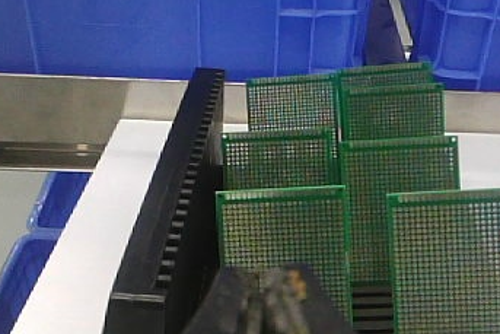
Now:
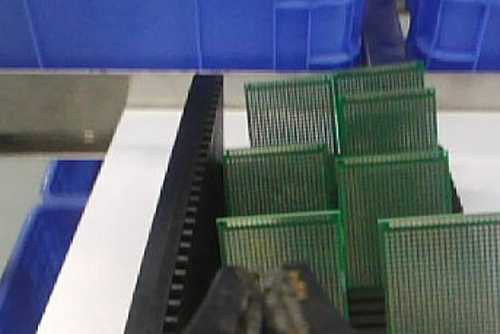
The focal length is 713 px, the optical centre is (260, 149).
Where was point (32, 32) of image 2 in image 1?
[30, 34]
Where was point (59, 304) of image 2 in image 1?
[40, 294]
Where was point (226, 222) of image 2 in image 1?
[225, 195]
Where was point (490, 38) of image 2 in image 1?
[494, 59]
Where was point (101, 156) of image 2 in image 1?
[92, 168]
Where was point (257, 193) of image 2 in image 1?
[256, 179]
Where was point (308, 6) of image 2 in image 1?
[312, 15]
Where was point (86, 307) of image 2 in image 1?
[70, 297]
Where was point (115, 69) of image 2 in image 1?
[113, 77]
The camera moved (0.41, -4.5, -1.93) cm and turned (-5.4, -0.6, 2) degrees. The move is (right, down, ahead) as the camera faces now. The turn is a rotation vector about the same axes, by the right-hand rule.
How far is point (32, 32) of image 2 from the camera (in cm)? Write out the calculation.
Match in image 1: (30, 34)
Lens distortion: small
Without the rotation = (30, 34) rotated by (5.4, 0.6, -2) degrees = (29, -28)
Disparity in y = -28 − 32 = -60 px
Pixels from centre = -28 − 149 = -177 px
Depth = (focal length × move down − pixels from centre × move ahead) ÷ disparity = (713 × (-4.5) − (-177) × (-1.93)) ÷ (-60) = (-3208.5 − 341.61) ÷ (-60) = -3550.11 ÷ (-60) = 59.2 cm
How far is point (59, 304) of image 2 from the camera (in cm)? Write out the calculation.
Match in image 1: (40, 294)
Lens distortion: small
Without the rotation = (40, 294) rotated by (5.4, 0.6, -2) degrees = (55, 232)
Disparity in y = 232 − 304 = -72 px
Pixels from centre = 232 − 149 = 83 px
Depth = (focal length × move down − pixels from centre × move ahead) ÷ disparity = (713 × (-4.5) − 83 × (-1.93)) ÷ (-72) = (-3208.5 − (-160.19)) ÷ (-72) = -3048.31 ÷ (-72) = 42.3 cm
